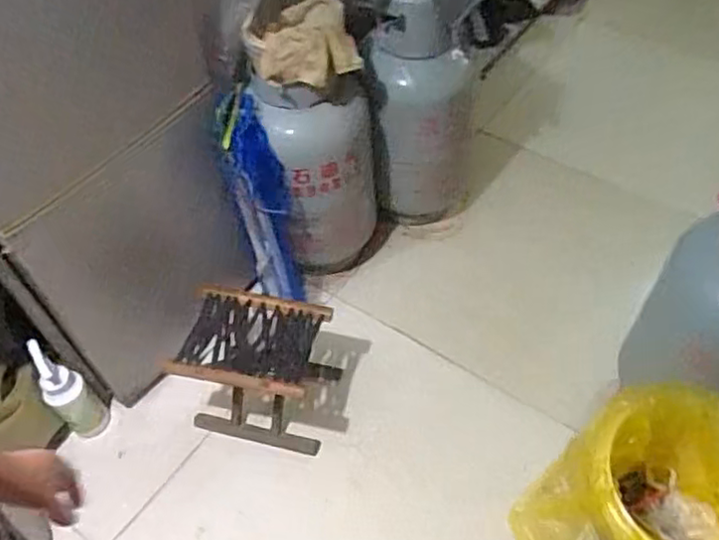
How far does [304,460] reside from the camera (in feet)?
4.799

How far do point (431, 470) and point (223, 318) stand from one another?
56.4 centimetres

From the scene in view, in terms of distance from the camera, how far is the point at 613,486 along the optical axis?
1.039 m

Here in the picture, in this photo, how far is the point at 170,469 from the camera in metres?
1.491

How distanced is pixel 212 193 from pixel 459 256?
29.23 inches

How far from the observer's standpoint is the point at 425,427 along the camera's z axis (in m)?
1.524

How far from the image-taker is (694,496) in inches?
47.39

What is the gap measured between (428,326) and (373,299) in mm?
161

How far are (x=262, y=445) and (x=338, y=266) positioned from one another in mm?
508

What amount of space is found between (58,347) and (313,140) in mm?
695

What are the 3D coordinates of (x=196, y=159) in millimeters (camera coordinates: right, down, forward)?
(-339, -230, 1363)

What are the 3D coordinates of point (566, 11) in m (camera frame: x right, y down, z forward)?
(0.817, -1.021, 2.594)

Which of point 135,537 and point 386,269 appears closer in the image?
point 135,537

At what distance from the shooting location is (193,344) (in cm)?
139.5

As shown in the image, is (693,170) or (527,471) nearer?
(527,471)

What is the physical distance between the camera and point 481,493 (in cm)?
140.9

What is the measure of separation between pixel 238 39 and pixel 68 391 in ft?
2.657

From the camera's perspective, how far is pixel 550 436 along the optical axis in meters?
1.463

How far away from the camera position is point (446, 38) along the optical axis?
55.58 inches

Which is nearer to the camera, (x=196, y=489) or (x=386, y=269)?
(x=196, y=489)

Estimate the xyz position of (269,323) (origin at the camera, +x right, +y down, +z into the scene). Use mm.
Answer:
(-192, 113, 1403)

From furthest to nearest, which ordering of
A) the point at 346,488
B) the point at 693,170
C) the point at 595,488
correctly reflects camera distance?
the point at 693,170 > the point at 346,488 > the point at 595,488

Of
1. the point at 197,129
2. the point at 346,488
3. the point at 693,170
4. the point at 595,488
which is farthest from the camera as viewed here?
the point at 693,170
